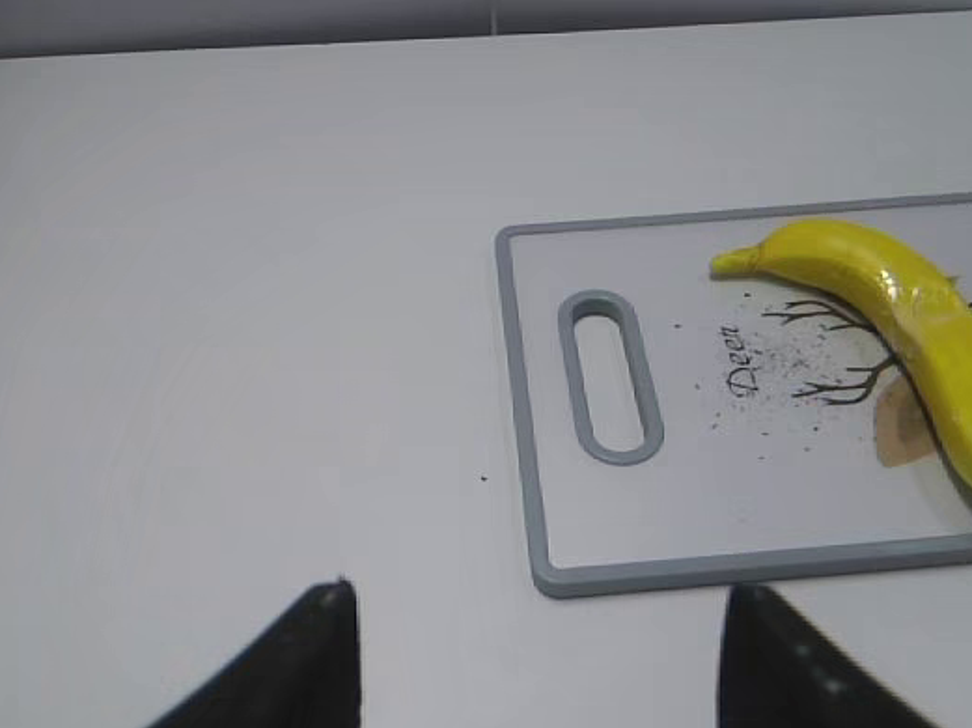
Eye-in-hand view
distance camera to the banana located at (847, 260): 453 millimetres.
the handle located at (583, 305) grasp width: 40 millimetres.
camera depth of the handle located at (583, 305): 477 millimetres.
